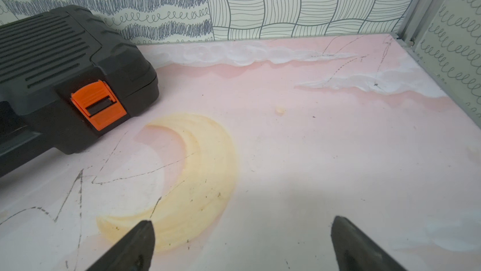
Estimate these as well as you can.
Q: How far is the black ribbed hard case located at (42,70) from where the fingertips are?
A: 25.9 cm.
